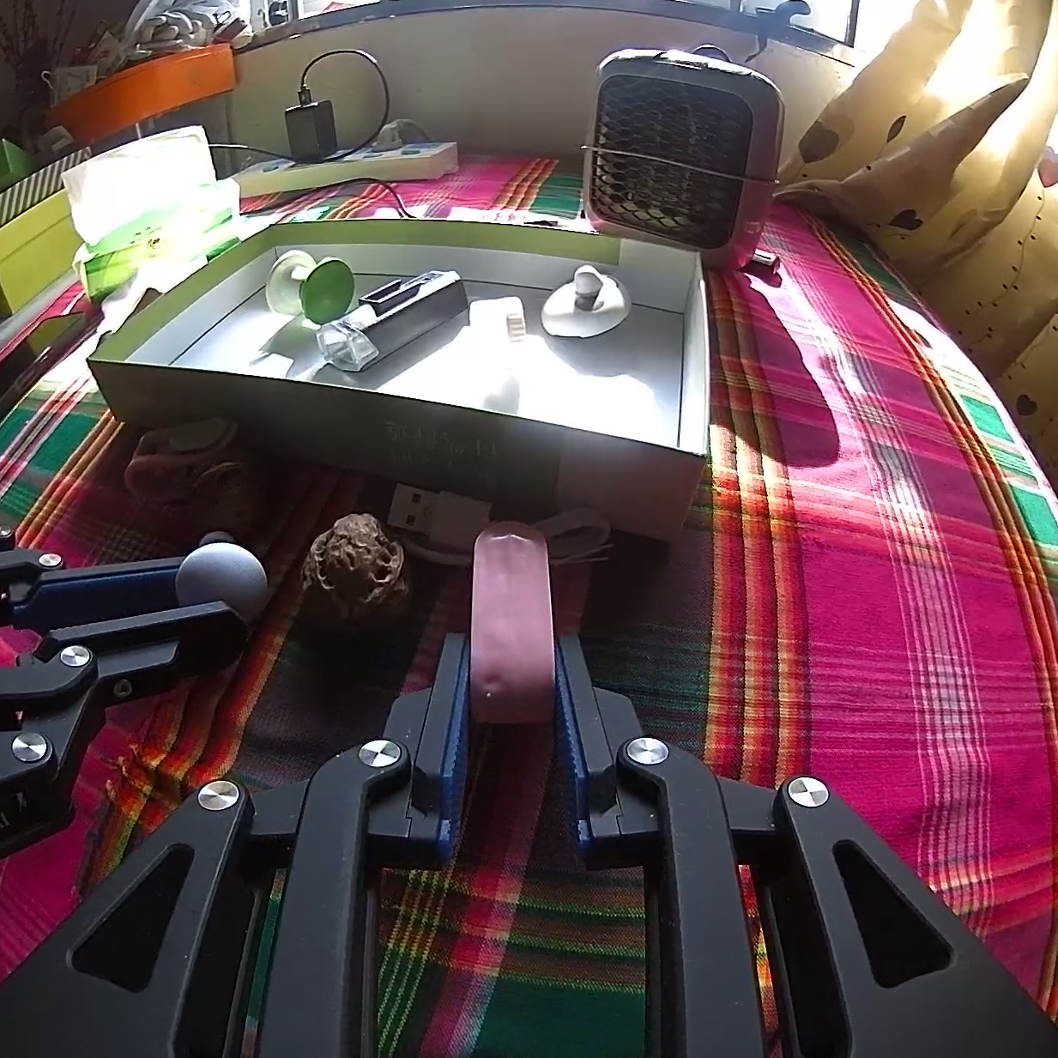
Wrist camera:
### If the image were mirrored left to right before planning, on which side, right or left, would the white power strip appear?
Right.

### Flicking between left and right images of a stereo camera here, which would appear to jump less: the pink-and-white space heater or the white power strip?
The white power strip.

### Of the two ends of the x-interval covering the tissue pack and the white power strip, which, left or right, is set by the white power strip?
Right.

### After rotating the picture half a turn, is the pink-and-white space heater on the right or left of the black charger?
Left.

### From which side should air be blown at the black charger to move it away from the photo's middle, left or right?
Right.

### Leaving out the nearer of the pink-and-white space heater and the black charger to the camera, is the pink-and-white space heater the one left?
No.

